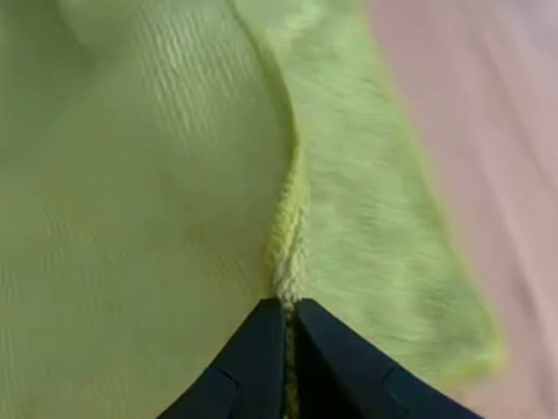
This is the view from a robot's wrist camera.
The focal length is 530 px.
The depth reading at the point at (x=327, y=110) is 0.221 m.
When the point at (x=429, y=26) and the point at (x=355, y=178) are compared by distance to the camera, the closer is the point at (x=355, y=178).
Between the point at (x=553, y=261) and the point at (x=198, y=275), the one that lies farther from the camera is the point at (x=553, y=261).
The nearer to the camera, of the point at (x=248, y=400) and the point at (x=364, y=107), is the point at (x=248, y=400).
